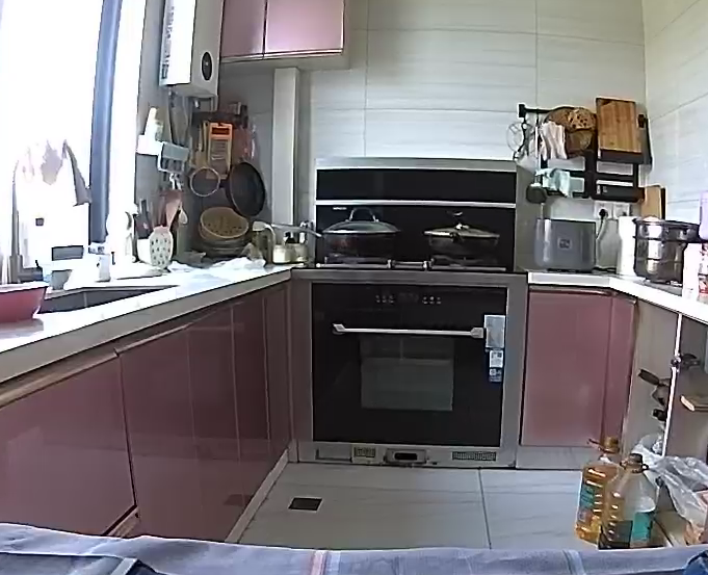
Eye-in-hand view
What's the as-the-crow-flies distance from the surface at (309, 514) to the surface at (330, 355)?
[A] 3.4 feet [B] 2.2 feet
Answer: [B]
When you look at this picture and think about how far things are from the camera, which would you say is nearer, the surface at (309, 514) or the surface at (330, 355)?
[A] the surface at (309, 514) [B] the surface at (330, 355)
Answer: [A]
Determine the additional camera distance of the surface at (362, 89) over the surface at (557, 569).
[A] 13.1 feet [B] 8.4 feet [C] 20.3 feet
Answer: [B]
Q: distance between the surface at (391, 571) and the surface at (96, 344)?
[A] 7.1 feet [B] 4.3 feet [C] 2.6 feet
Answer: [C]
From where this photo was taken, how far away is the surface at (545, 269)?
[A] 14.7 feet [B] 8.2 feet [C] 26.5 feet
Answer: [B]
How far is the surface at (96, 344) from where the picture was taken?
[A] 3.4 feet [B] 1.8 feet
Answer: [A]
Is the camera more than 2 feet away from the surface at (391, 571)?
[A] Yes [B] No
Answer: [B]
